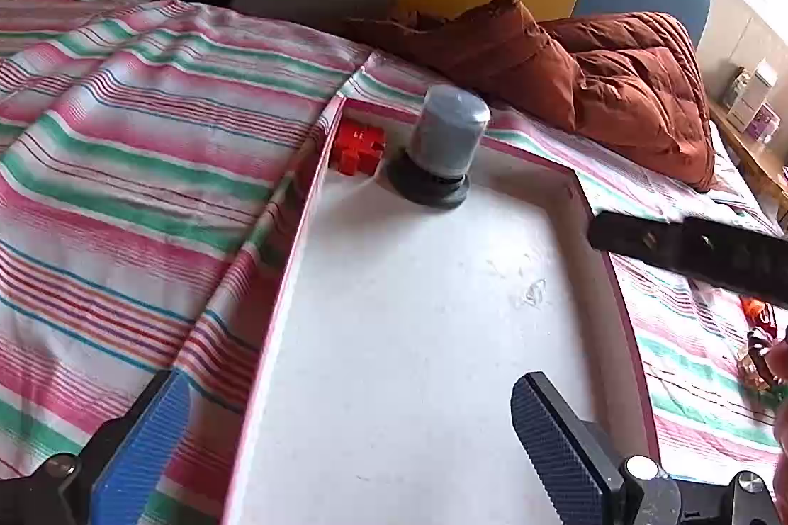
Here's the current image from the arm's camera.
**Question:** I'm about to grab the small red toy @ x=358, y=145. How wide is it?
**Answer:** The small red toy @ x=358, y=145: about 3.3 cm.

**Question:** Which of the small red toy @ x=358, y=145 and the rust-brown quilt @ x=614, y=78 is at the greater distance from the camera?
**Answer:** It would be the rust-brown quilt.

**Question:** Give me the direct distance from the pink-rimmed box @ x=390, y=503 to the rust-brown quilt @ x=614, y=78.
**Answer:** I'd say 56.4 cm.

